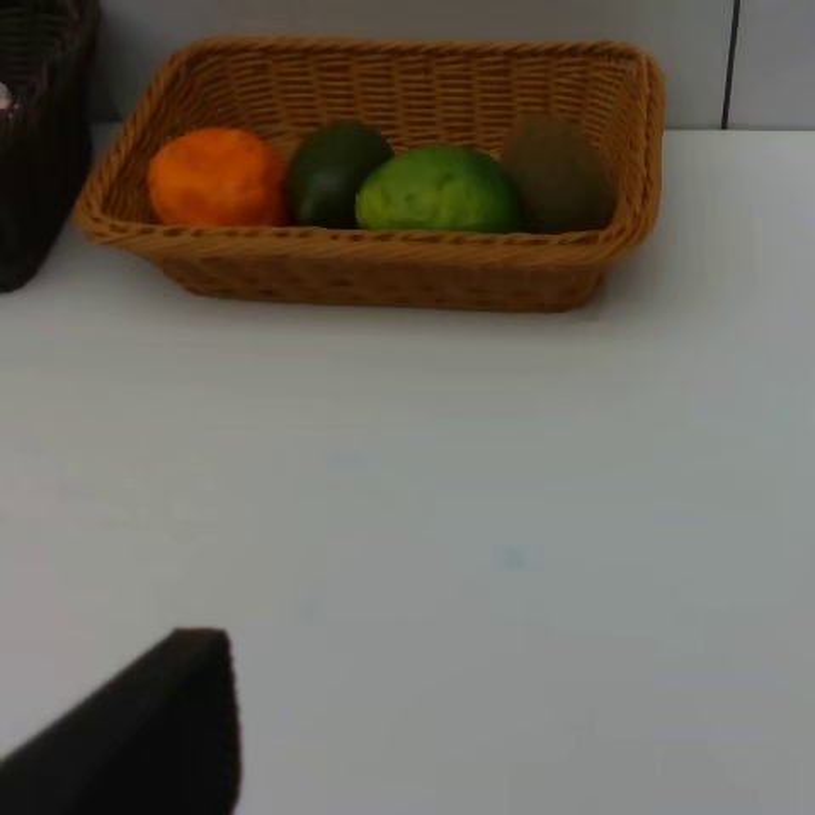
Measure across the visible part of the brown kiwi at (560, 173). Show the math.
Real size: about 4.9 cm
Endpoints: (518, 189), (601, 159)
Size in pixels = sqrt((601 - 518)^2 + (189 - 159)^2) = 88 px
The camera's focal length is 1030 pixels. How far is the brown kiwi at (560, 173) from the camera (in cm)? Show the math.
Distance from the camera = focal length * real size / size in pixels = 1030 * 4.9 / 88 = 57.4 cm
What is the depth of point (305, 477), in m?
0.486
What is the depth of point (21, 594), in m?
0.445
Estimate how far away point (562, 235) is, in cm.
50.2
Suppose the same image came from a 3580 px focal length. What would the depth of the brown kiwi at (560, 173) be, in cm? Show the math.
Distance from the camera = focal length * real size / size in pixels = 3580 * 4.9 / 88 = 199.3 cm
